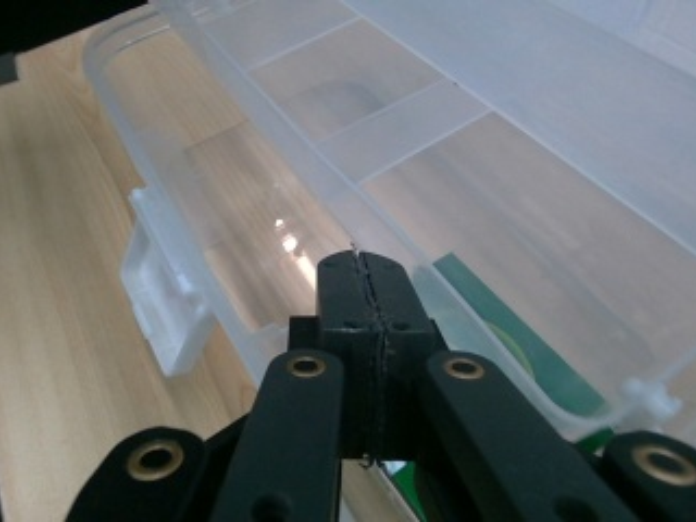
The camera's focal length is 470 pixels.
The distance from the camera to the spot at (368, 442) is 8.5cm.
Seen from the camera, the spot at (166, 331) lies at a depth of 20.1cm.
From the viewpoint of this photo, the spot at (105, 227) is 31.3cm away.
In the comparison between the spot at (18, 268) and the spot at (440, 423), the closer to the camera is the spot at (440, 423).
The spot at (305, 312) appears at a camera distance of 27.3cm.
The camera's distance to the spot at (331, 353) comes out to 8.4cm.
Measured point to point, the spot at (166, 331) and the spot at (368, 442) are 14.3cm apart.
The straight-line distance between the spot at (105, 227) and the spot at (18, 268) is 6.0cm.
